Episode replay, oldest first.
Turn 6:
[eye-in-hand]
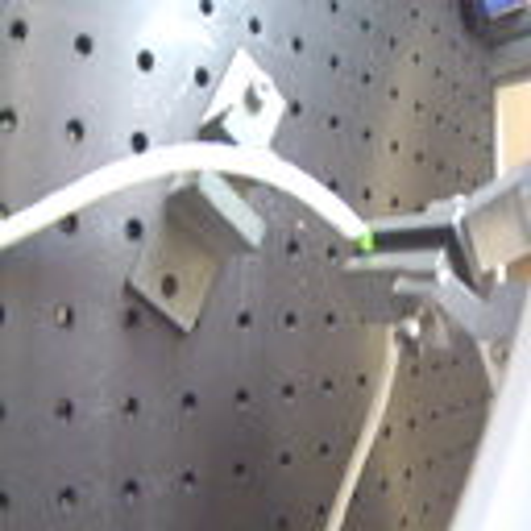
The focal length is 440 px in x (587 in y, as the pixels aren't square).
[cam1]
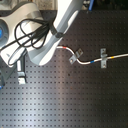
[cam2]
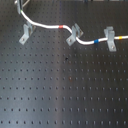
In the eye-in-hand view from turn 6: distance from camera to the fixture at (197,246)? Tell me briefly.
Around 162 millimetres.
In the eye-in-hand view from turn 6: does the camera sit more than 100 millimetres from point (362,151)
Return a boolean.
true
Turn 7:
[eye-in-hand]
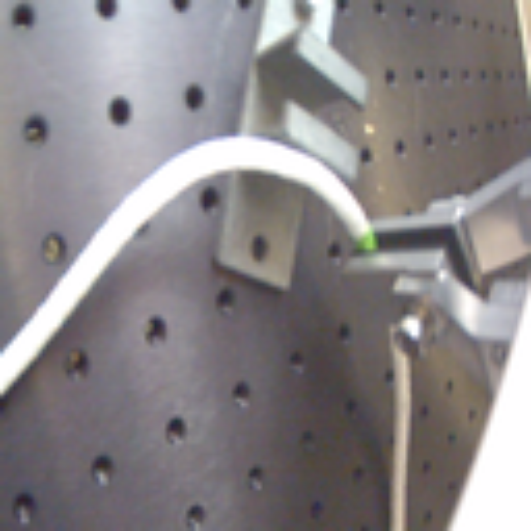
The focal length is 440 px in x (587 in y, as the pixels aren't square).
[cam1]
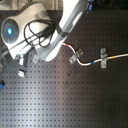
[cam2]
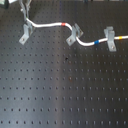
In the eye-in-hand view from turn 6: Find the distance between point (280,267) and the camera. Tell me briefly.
About 190 millimetres from the camera.
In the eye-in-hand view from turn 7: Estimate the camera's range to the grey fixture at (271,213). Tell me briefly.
Approximately 142 millimetres.
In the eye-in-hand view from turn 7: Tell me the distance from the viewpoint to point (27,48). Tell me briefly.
Close to 98 millimetres.
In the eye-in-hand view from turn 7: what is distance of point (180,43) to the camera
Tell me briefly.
The depth is 124 millimetres.
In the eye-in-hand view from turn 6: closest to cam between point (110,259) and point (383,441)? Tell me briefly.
Closer: point (110,259)
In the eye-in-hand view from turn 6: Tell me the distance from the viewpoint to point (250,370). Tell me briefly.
I'd say 181 millimetres.
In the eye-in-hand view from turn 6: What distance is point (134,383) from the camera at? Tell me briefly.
That's 151 millimetres.
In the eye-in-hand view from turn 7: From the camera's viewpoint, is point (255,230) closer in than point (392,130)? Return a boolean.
true
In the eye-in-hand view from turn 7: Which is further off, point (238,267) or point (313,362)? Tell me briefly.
Point (313,362) is deeper.
